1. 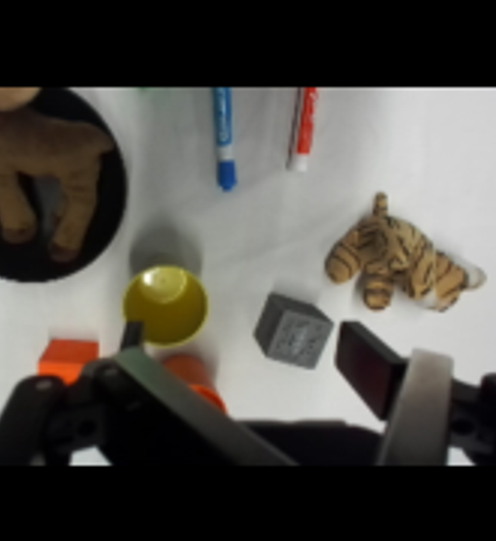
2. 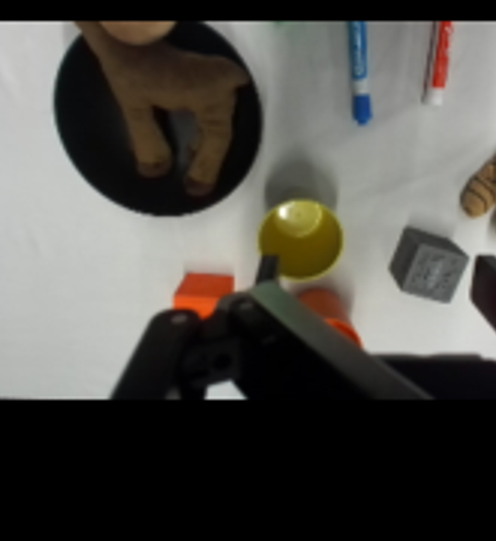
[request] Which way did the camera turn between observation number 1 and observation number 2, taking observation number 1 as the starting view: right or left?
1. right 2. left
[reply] 2
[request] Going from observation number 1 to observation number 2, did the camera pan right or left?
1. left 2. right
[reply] 1
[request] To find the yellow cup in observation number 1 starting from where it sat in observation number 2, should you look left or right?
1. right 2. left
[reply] 2
